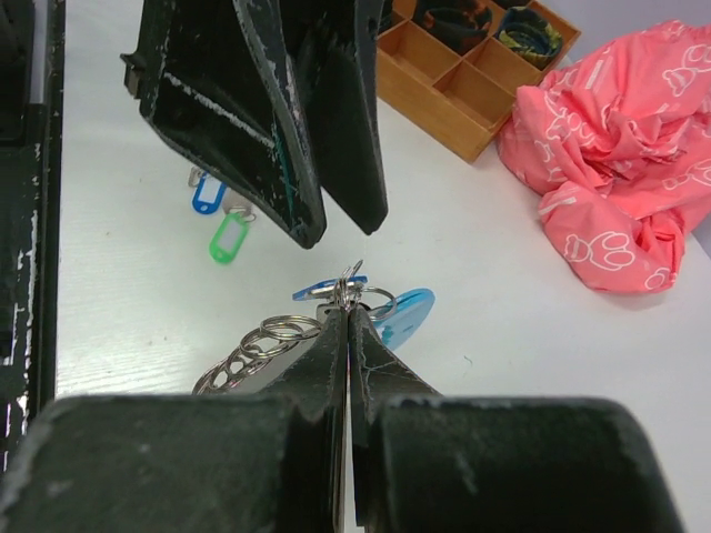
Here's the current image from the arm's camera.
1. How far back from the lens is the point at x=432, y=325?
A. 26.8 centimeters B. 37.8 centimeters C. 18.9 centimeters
B
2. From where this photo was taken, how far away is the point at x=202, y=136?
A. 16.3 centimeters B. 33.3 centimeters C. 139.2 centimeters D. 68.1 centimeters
A
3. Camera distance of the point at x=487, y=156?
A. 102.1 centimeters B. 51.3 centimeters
B
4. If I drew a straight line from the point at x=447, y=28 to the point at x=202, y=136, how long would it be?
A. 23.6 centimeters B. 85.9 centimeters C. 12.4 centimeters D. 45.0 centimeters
D
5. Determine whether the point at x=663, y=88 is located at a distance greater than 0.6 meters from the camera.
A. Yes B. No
B
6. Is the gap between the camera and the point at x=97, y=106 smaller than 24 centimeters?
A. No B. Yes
A
